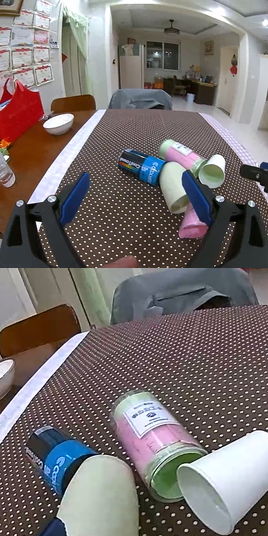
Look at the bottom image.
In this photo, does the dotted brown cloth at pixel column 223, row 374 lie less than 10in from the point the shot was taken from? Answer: no
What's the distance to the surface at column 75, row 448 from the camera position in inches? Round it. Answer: 12in, roughly.
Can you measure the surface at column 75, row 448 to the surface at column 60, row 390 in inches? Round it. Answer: Somewhere around 12in.
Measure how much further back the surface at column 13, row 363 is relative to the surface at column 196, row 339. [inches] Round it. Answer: Estimated 5in.
